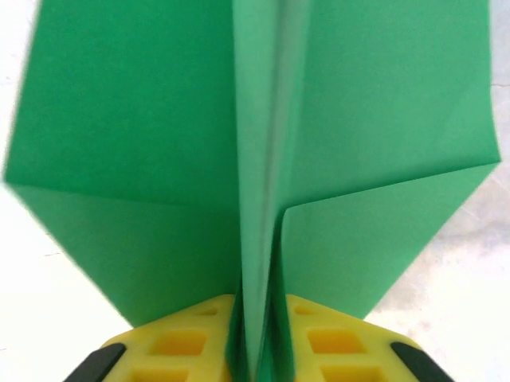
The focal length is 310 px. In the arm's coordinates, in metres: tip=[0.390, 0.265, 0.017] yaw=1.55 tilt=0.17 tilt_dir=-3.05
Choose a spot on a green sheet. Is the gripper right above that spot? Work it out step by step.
Green sheet: pixel (284, 146)
Spot straight below the gripper: (256, 310)
Gap right in the image: about 0.008 m
Gap up in the image: about 0.047 m
Image right, in the arm's axes = (cos(yaw), sin(yaw)) = (cos(1.55), sin(1.55)) = (0.021, 1.000)
Image up, in the arm's axes = (-sin(yaw), cos(yaw)) = (-1.000, 0.021)
Move = gap right * image right + gap up * image up = 0.008 * (0.021, 1.000) + 0.047 * (-1.000, 0.021) = (-0.047, 0.009) m
Target = tip + move = (0.390, 0.265) + (-0.047, 0.009) = (0.343, 0.274) m
Distance to move = sqrt((-0.047)^2 + 0.009^2) = 0.048 m
Lined up (within 0.02 m)? 0.048 >= 0.02, so no
